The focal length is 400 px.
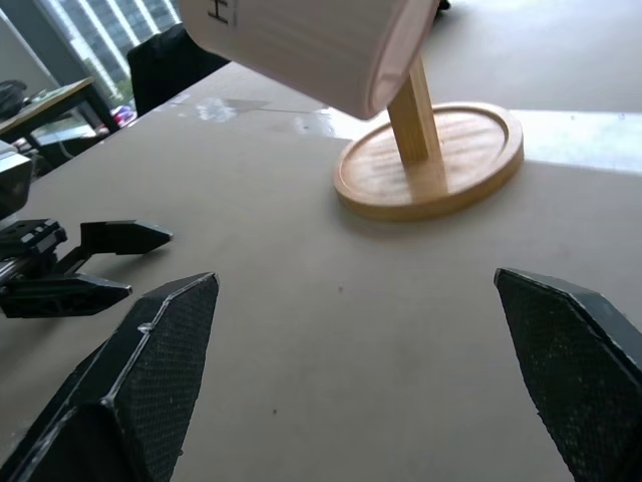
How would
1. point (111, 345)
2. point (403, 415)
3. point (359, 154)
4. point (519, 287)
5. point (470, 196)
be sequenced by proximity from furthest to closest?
point (359, 154)
point (470, 196)
point (403, 415)
point (519, 287)
point (111, 345)

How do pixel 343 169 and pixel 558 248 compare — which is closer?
pixel 558 248

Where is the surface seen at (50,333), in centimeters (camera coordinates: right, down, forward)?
(-20.2, 7.1, 29.8)

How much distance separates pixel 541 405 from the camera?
82 mm

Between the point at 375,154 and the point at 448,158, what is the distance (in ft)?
0.201

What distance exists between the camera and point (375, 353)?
0.618 feet

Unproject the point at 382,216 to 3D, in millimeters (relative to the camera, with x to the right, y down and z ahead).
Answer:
(43, -16, 257)

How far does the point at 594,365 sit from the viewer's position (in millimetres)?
66

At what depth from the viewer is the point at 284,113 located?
48.2 centimetres

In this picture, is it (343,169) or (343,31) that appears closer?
(343,31)

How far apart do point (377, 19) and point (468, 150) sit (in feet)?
0.436

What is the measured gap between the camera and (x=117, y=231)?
1.071 feet

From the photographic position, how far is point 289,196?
32.8 centimetres

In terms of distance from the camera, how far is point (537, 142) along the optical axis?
0.842ft

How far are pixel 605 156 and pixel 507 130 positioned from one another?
0.058 meters

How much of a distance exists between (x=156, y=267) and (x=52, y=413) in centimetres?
27.8

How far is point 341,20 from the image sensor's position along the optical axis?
16.3 cm

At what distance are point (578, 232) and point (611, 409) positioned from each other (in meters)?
0.160

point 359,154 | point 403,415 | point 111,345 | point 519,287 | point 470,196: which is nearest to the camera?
point 111,345

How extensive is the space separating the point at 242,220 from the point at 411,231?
14.7 centimetres

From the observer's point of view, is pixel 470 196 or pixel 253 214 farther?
pixel 253 214

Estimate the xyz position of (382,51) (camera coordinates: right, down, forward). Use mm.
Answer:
(28, -78, 163)

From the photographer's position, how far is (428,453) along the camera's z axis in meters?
0.146
